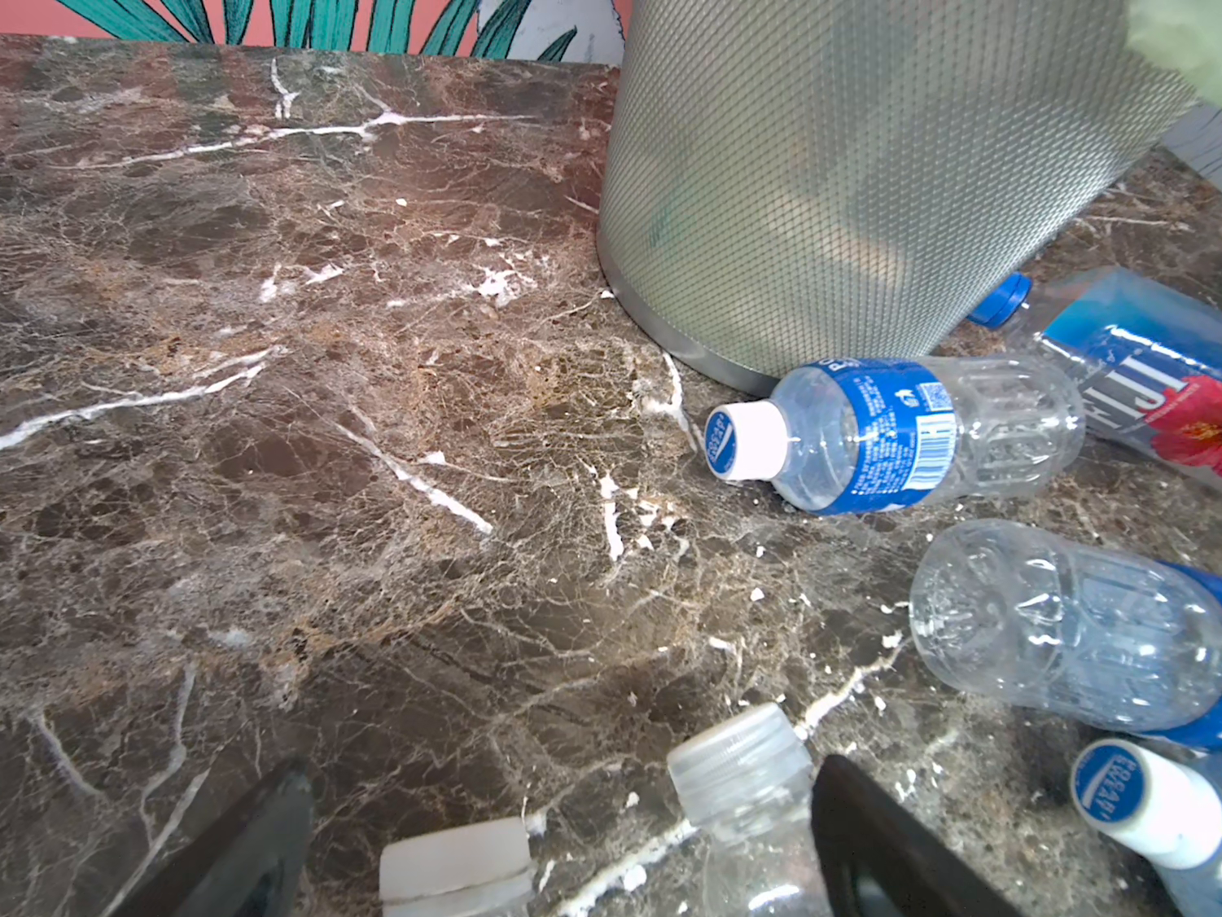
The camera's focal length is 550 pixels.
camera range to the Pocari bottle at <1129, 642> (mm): 184
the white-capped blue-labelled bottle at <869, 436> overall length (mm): 164
